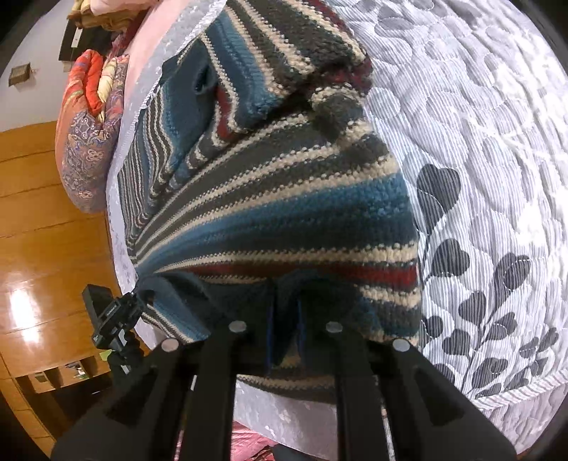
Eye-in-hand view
So how far away from us is the point at column 197, row 157 in this picture? (Unit: centimetres)
About 17.0 centimetres
The point at column 232, row 105 — depth? (Unit: centimetres)
About 13.1 centimetres
depth from camera for the point at column 293, row 186
(Unit: centimetres)
About 12.7 centimetres
